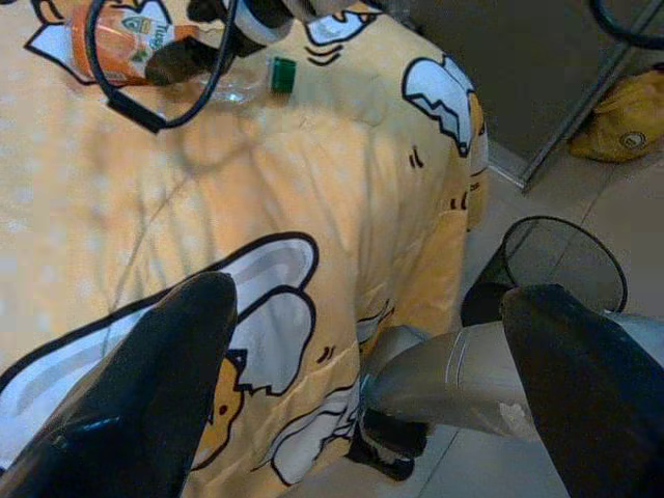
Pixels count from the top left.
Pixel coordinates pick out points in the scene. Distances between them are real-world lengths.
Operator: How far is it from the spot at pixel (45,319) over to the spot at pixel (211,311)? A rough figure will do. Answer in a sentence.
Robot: As the crow flies, the spot at pixel (45,319) to the spot at pixel (211,311) is 21 centimeters.
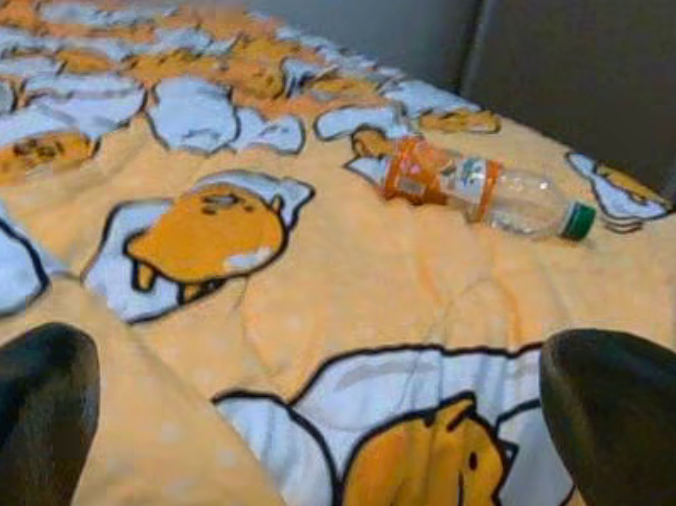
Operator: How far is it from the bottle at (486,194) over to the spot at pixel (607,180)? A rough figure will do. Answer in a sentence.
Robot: As the crow flies, the bottle at (486,194) to the spot at pixel (607,180) is 24 centimeters.
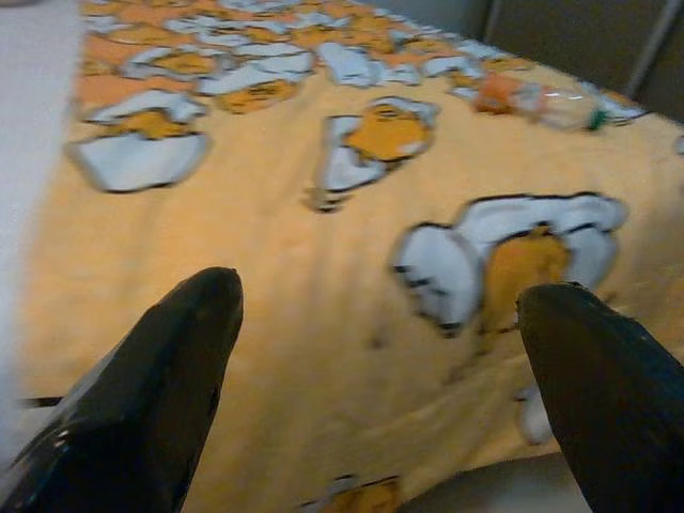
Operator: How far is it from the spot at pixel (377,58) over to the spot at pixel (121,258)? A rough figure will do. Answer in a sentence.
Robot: As the crow flies, the spot at pixel (377,58) to the spot at pixel (121,258) is 63 centimeters.
